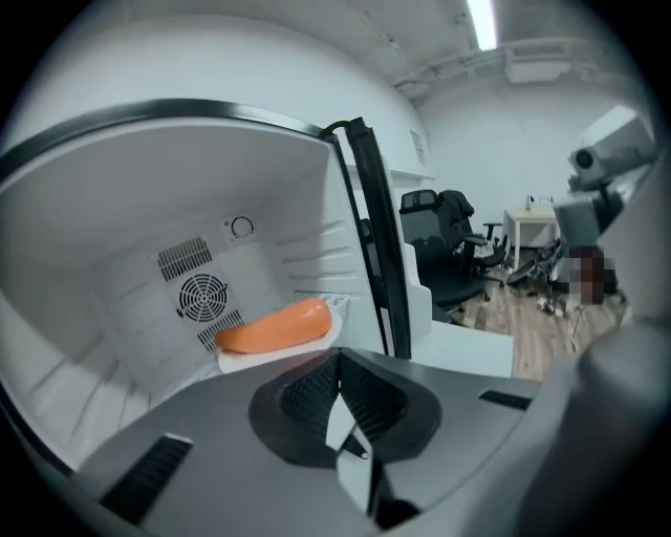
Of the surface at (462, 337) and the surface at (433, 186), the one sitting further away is the surface at (433, 186).
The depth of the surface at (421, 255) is 50.0 inches.
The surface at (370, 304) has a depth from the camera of 10.5 inches.
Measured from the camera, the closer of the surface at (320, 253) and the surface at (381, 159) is the surface at (381, 159).
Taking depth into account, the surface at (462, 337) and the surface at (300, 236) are 17.4 inches apart.
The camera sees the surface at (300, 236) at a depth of 11.1 inches.
